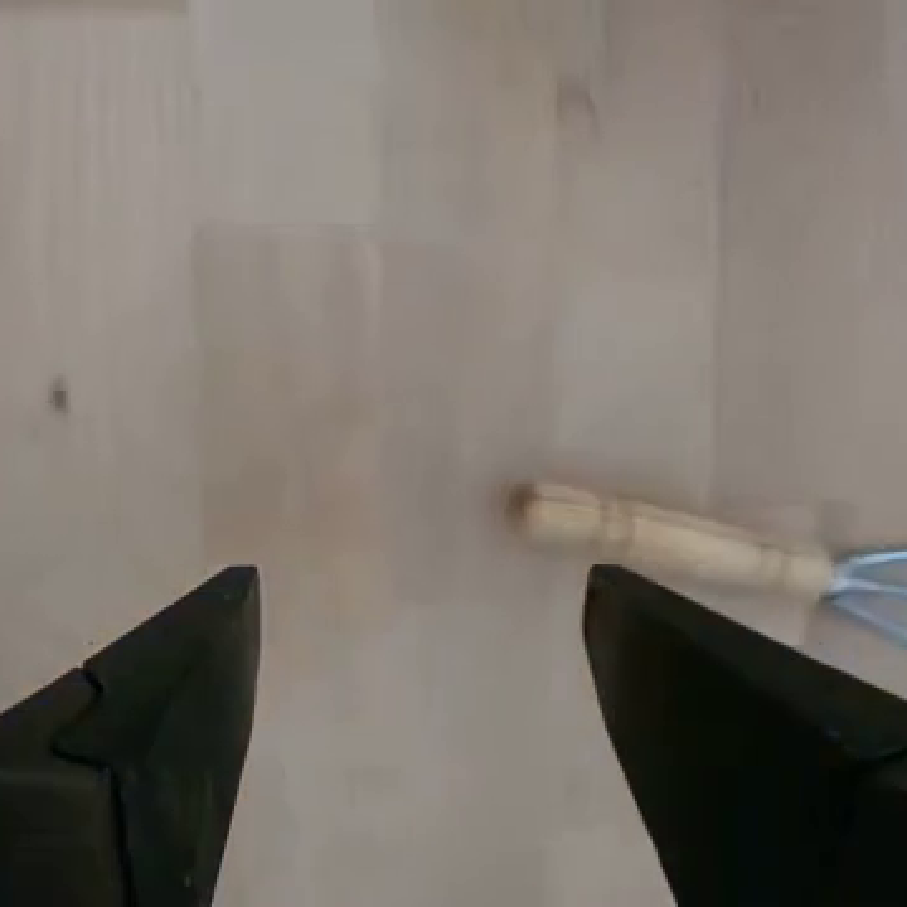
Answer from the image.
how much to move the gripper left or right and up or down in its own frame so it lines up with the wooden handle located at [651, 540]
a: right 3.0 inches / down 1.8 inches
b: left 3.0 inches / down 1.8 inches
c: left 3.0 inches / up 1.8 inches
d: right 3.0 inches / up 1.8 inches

a

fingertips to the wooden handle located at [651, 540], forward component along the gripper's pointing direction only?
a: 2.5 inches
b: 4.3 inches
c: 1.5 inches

b

